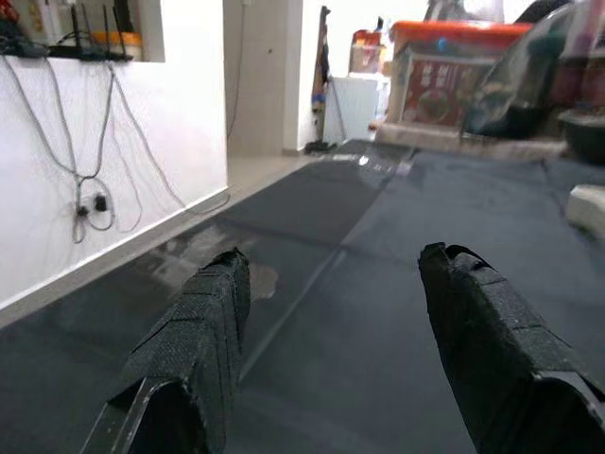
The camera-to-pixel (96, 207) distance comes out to 153.5 centimeters.
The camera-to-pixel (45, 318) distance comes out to 24.7 centimeters.
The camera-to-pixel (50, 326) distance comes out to 24.0 centimeters.
